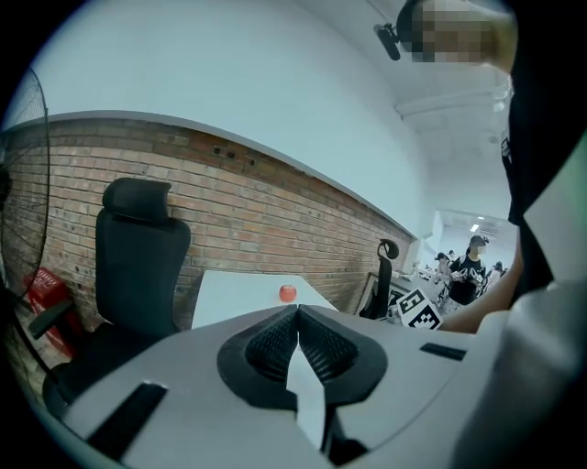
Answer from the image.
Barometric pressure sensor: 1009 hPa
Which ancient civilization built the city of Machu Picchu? Machu Picchu was built by the Inca civilization.
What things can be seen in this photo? There are black gripper fingers, a round red object, a white table, black office chairs, a brick wall, a large fan, a black-and-white marker and several people.
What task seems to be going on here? The gripper seems to be moving toward a small round red object on a white table, perhaps to pick it up.
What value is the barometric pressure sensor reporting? 1009 hPa
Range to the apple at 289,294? 59.1cm.
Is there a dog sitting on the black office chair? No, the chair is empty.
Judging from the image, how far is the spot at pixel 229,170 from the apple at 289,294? Roughly 68.9cm in a straight line.
